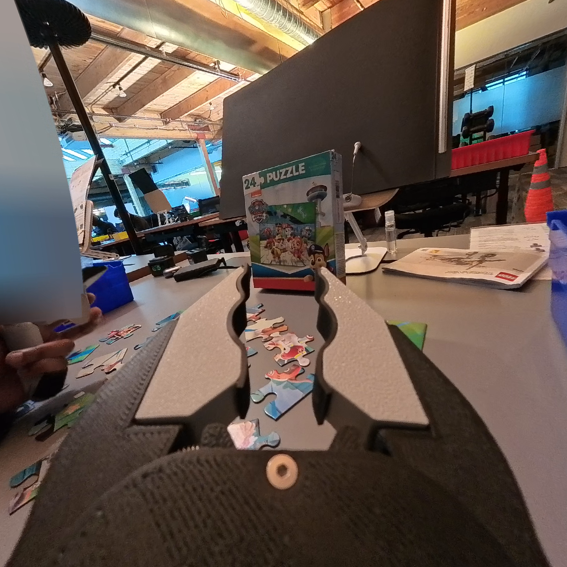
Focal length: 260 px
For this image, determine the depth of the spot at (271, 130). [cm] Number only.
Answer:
54.2
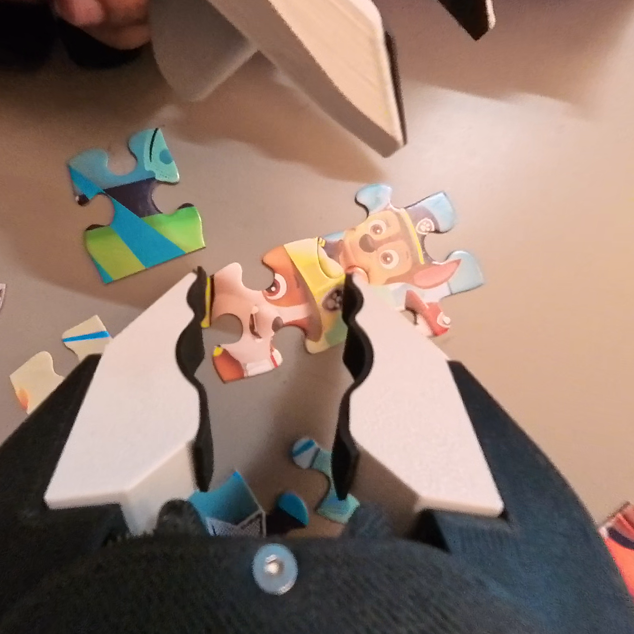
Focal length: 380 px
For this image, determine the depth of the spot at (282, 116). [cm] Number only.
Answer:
16.5
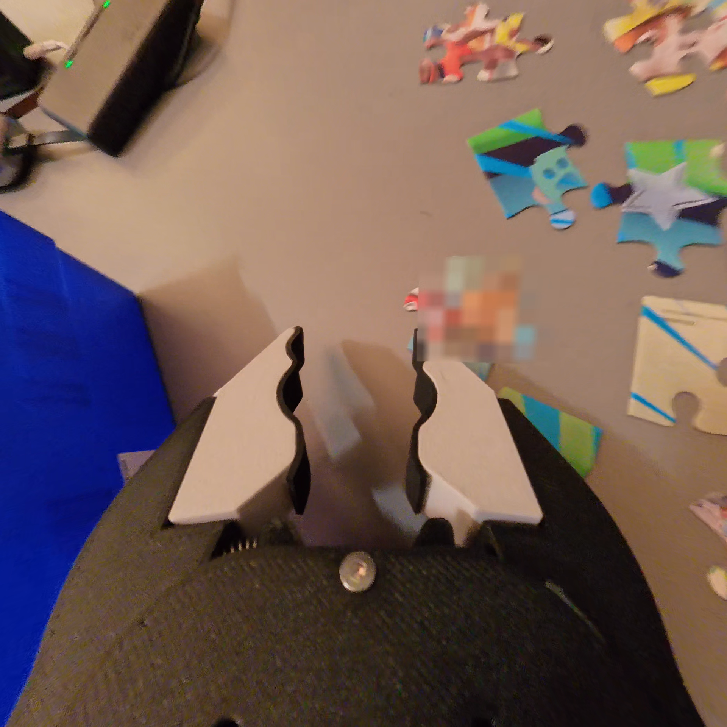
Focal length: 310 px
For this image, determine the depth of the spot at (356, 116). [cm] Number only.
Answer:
20.0
